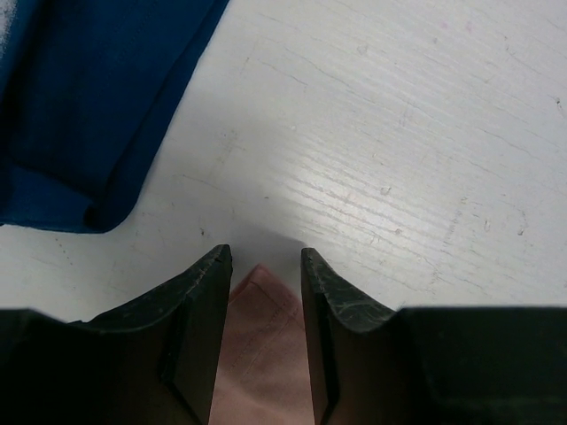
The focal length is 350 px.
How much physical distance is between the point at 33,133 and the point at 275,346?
13.3cm

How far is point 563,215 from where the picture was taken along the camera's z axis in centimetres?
16.1

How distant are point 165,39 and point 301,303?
0.406ft

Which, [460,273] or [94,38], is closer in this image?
[94,38]

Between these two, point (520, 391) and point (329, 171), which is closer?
point (520, 391)

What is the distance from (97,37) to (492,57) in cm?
16.4

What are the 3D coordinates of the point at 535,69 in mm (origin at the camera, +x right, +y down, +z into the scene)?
(114, -65, 152)

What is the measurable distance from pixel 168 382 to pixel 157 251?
86 millimetres

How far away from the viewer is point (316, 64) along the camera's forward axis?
0.478 feet

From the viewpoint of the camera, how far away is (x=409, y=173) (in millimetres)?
154

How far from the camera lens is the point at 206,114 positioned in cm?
14.5

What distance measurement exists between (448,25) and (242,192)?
0.11 meters

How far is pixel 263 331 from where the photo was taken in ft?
0.51

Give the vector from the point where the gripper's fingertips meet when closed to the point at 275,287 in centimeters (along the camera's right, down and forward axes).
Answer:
(0.5, 1.5, 0.5)

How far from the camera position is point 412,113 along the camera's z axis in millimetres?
151

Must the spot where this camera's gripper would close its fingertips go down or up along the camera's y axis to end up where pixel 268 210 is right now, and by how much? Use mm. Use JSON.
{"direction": "up", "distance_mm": 19}

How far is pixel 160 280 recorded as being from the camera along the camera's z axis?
0.15m

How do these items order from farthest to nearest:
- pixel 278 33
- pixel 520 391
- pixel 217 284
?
1. pixel 278 33
2. pixel 217 284
3. pixel 520 391

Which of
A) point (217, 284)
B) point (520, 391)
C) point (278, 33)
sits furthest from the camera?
point (278, 33)

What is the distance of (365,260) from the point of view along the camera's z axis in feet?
0.51

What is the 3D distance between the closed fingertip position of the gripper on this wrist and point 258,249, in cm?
0.5

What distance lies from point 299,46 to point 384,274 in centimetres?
10.6

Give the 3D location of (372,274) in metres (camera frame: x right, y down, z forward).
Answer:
(0.043, 0.027, 0.158)

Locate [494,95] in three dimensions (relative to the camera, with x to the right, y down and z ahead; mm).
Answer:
(96, -53, 152)

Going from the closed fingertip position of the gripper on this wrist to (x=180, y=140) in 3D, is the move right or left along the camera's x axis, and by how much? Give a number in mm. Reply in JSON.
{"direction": "left", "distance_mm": 35}

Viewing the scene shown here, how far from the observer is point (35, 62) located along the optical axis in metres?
0.13

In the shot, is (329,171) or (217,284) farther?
(329,171)
